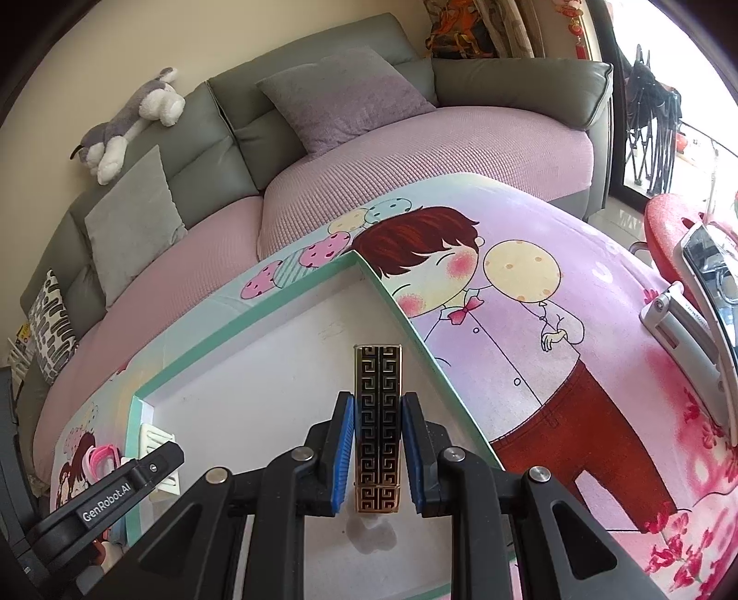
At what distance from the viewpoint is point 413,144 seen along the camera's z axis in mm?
463

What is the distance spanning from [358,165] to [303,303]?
1.177 ft

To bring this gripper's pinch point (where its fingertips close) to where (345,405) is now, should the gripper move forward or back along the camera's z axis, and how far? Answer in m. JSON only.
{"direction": "back", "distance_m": 0.023}

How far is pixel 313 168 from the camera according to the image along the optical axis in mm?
562

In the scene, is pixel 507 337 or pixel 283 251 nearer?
pixel 507 337

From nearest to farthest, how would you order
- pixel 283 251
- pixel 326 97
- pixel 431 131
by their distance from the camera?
pixel 283 251, pixel 431 131, pixel 326 97

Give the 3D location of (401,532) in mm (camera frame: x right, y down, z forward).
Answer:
(14, 106, 118)

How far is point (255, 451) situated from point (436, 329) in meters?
0.152

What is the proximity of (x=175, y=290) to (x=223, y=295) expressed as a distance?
0.211m

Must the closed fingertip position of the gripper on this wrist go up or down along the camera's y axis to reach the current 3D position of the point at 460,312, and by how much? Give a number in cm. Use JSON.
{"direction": "up", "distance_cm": 4.6}

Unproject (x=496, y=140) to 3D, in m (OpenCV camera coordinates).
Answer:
(0.231, -0.351, 0.415)

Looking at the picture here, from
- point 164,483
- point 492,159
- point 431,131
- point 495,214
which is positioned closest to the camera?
point 164,483

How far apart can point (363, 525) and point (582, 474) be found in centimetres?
11.8

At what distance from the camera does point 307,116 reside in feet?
1.950

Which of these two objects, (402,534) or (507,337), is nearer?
(402,534)

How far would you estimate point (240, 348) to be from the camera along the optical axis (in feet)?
0.790

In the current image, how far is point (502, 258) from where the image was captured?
0.198 m

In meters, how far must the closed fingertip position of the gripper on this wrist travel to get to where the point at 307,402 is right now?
0.076

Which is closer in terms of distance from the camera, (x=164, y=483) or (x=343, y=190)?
(x=164, y=483)

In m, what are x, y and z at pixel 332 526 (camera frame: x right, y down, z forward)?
(-0.023, 0.112, 0.129)

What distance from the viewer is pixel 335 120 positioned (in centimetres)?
60.0

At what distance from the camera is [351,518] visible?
0.130m

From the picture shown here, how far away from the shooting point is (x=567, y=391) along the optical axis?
12.7 cm

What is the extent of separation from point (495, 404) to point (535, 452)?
36mm

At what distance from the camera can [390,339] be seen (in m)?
0.196

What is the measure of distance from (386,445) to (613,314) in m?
0.164

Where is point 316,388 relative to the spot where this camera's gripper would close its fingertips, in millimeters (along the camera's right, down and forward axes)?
(-41, 7, 63)
